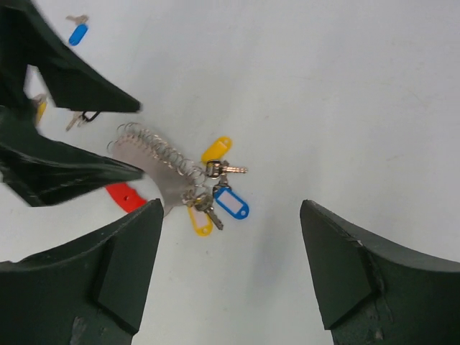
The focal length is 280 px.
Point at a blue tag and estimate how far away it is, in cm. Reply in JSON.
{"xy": [226, 197], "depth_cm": 34.5}
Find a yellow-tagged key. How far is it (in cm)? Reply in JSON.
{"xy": [221, 146], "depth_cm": 37.0}
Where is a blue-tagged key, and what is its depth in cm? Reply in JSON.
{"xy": [80, 21], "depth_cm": 52.1}
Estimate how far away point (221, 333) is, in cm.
29.9
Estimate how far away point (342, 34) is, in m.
0.385
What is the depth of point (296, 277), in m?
0.299
